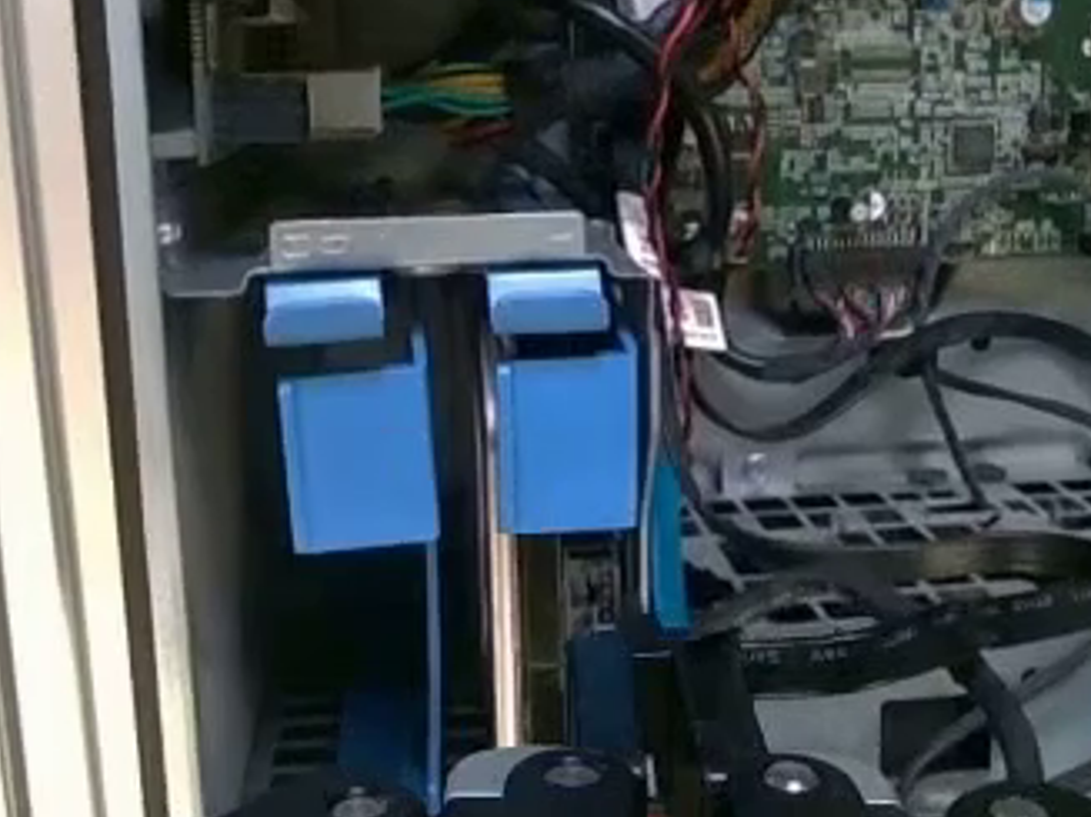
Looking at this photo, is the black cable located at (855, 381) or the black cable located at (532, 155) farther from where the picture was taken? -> The black cable located at (855, 381)
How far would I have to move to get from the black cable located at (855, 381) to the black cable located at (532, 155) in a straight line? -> Roughly 122 mm
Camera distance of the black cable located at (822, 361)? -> Roughly 329 mm
